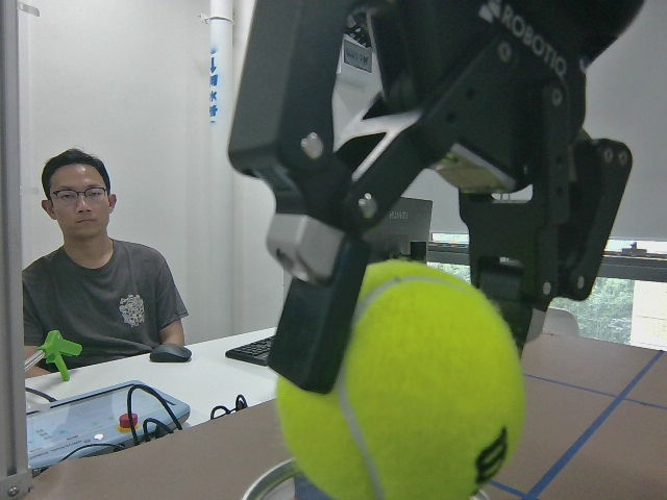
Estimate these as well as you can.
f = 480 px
The nearer to the camera, of point <559, 353> and point <148, 25>, is point <559, 353>.
The camera's distance to point <107, 290> comes out to 1464mm.
The Euclidean distance from point <149, 403> to point <5, 169> measures 579mm.
Measured from the camera, the farther of point <154, 172> and point <149, 403> is point <154, 172>.
